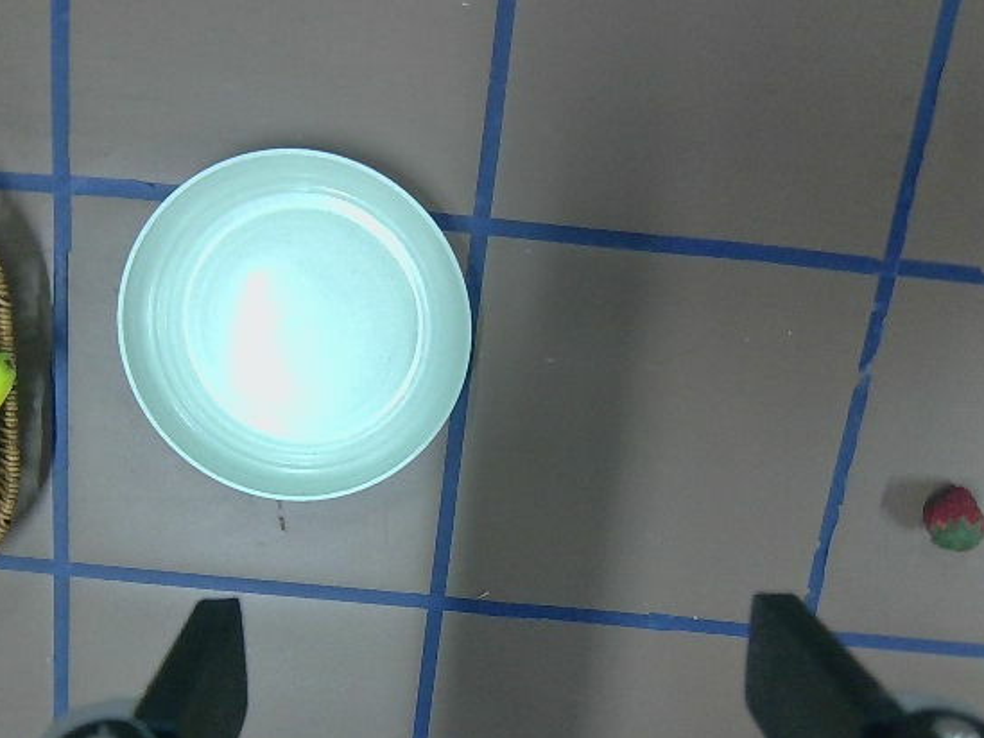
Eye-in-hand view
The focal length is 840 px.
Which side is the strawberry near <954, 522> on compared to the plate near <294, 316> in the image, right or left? right
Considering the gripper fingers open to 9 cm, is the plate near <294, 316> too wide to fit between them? Yes.
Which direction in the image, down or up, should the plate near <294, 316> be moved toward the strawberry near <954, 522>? down
